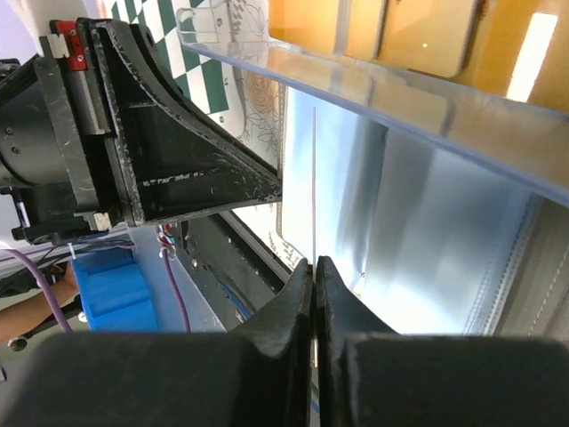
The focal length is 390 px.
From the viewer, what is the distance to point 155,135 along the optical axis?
0.209 metres

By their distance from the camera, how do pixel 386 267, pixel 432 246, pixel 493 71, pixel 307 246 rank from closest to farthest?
pixel 493 71 → pixel 432 246 → pixel 386 267 → pixel 307 246

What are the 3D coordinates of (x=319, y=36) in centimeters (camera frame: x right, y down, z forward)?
(1.4, -6.7, 14.5)

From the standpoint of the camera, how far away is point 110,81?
188mm

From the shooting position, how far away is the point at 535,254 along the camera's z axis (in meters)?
0.112

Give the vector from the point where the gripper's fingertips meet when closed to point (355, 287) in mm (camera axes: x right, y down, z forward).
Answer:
(24, 18, 43)

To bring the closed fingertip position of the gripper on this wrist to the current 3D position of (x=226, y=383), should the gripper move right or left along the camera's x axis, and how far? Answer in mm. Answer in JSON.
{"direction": "left", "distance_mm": 17}

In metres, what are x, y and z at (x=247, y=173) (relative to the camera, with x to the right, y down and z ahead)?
(-0.020, -0.023, 0.222)

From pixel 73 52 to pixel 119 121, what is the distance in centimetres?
3.4

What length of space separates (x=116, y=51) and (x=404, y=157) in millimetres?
140

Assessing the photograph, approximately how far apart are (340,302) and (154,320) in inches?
29.50

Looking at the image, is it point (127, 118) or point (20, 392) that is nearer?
point (20, 392)

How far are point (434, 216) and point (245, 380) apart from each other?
0.119 metres

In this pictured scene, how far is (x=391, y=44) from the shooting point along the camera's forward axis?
0.122 metres

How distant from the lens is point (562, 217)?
104 mm

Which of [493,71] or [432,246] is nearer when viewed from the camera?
[493,71]

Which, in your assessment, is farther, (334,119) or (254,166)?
(254,166)

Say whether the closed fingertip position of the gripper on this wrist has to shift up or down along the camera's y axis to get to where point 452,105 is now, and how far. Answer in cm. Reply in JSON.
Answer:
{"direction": "up", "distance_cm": 4.9}

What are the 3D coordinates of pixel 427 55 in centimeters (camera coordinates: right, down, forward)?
(4.3, -4.8, 11.3)

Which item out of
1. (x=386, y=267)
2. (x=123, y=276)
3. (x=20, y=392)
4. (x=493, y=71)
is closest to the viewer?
(x=20, y=392)

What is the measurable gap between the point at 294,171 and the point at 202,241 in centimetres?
23.1

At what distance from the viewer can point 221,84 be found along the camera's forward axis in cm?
27.7

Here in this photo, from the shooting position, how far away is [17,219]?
1.369 feet

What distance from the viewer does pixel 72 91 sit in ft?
0.596

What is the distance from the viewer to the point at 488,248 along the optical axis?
4.81 inches

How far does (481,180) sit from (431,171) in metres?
0.019

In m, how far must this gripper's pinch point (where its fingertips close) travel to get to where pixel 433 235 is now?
0.046
